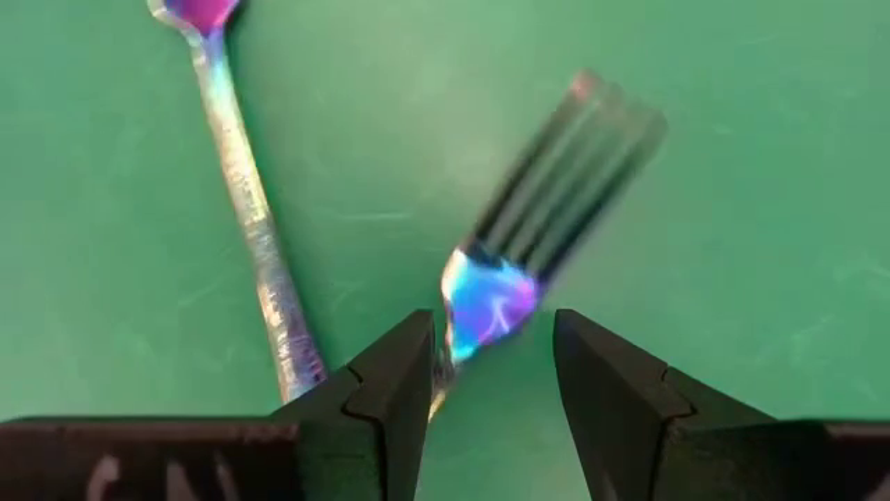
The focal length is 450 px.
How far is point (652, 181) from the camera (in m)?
0.128
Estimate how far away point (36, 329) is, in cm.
11.9
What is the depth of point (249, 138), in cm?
12.5
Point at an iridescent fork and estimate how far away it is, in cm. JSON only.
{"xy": [484, 302], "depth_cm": 12.3}
